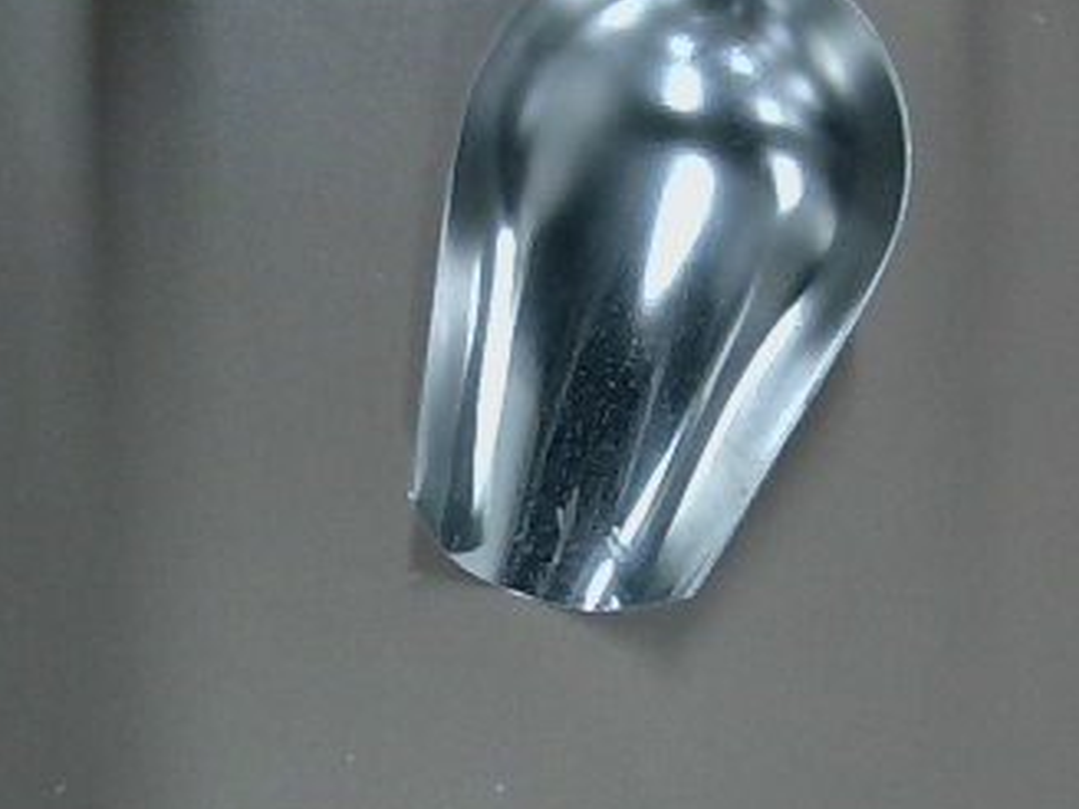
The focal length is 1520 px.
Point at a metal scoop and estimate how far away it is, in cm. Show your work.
Pixel: (679, 192)
Edges: (460, 156), (889, 242)
Apparent size = √((889 − 460)² + (242 − 156)²) = 438 px
Real size ≈ 9.5 cm
Distance from the camera = focal length × real size ÷ apparent size = 1520 × 9.5 ÷ 438 = 33.0 cm
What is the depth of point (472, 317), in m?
0.331
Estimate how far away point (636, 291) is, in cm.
33.5
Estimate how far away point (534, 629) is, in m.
0.361
